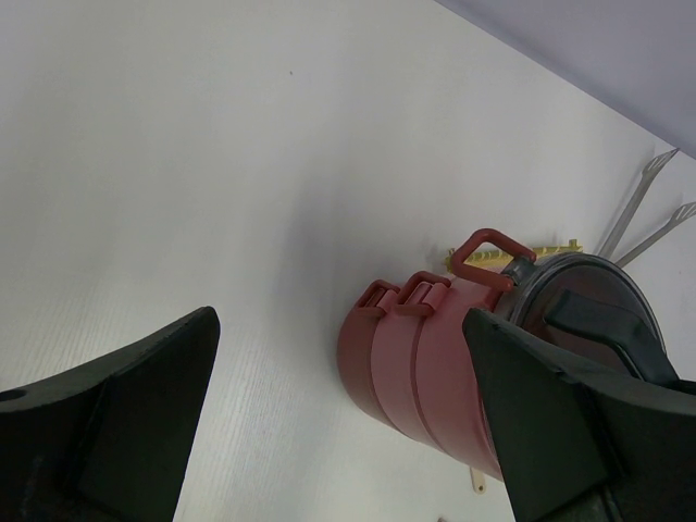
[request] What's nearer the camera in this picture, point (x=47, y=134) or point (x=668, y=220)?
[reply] Point (x=47, y=134).
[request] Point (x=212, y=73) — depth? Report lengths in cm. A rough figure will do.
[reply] 42 centimetres.
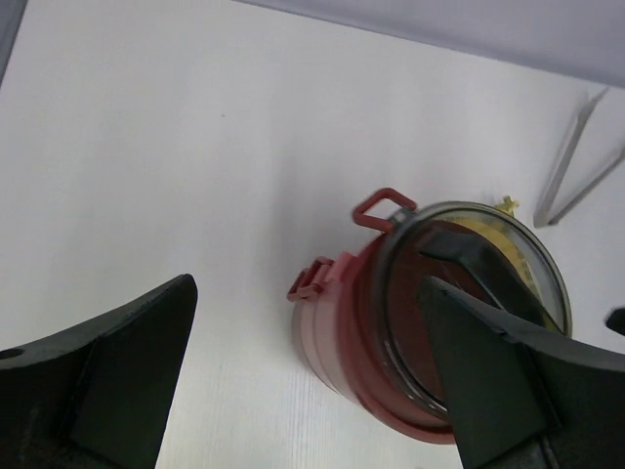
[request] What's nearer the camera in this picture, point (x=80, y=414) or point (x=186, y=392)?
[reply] Point (x=80, y=414).
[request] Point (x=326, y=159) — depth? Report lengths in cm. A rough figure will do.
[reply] 52 centimetres.
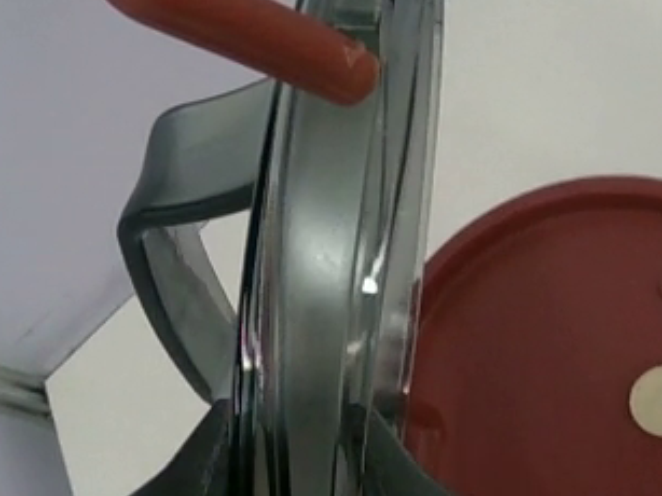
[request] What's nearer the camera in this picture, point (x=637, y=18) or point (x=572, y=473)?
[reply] Point (x=572, y=473).
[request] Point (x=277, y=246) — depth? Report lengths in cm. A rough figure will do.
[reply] 10 centimetres.
